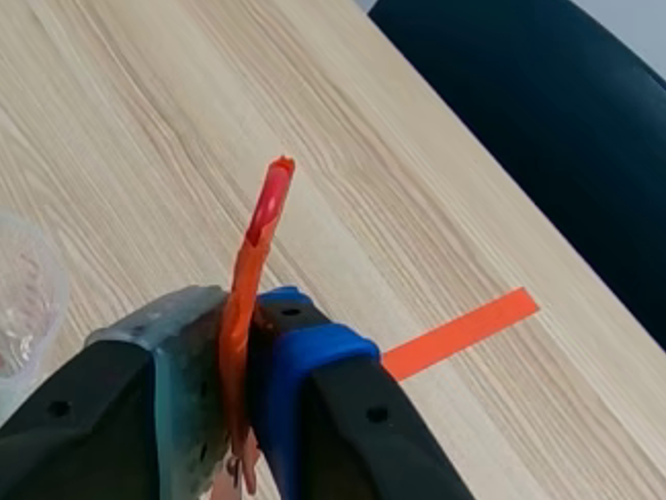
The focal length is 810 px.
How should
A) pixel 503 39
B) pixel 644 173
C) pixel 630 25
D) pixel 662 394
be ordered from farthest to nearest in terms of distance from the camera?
pixel 630 25 > pixel 503 39 > pixel 644 173 > pixel 662 394

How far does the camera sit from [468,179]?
1.946ft

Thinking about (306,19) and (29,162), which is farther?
(306,19)

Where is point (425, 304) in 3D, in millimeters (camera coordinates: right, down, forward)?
(58, 35, 511)

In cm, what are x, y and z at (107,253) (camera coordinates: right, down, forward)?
(-13.2, 0.2, 46.7)

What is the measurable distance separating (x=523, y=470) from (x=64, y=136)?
0.35 metres

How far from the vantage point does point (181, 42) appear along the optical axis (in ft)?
1.95

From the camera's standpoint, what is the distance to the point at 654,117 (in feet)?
1.93

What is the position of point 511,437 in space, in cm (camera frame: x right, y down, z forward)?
(10.5, 11.1, 46.8)

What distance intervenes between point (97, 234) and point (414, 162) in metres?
0.23

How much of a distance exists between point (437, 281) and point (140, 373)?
44.0 centimetres

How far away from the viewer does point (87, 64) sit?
555mm

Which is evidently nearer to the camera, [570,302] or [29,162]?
[29,162]

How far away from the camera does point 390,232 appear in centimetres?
54.0

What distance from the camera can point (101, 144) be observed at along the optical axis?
0.52 metres

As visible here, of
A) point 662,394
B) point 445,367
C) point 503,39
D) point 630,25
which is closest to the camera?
point 445,367

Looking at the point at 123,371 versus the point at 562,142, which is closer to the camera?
the point at 123,371

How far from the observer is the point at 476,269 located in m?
0.54

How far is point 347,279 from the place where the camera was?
19.90 inches

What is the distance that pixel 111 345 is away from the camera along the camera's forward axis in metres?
0.10

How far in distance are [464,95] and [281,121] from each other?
0.537 feet

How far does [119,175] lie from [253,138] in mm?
99

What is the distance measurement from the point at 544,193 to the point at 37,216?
1.210 ft
